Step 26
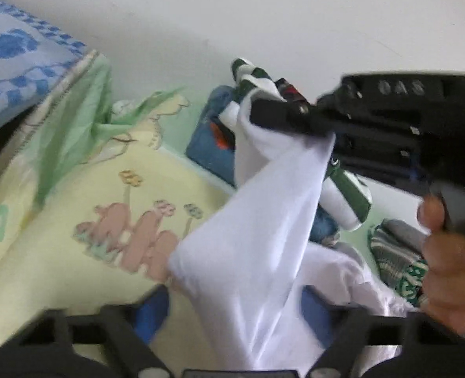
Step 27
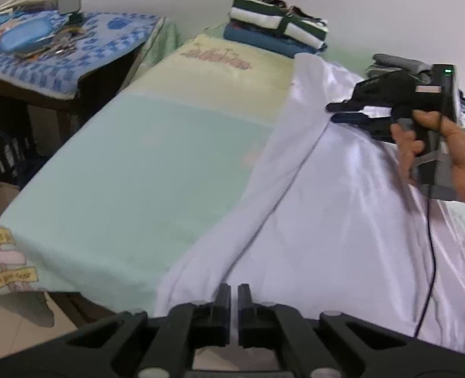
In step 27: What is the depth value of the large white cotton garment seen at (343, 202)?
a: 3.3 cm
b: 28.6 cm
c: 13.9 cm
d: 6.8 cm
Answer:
b
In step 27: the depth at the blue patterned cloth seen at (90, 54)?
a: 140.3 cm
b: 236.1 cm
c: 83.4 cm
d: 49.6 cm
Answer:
d
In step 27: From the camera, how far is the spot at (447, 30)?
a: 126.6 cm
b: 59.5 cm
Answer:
b
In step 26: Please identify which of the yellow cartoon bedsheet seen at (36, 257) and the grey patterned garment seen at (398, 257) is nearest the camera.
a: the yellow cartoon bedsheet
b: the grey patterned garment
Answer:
a
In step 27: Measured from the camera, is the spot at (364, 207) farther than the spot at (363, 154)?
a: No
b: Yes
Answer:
a
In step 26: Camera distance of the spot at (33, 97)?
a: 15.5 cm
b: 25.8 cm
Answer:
b
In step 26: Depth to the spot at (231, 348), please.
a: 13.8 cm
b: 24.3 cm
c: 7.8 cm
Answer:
a
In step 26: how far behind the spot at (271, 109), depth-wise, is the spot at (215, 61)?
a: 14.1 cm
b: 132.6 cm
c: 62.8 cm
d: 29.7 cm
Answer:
d
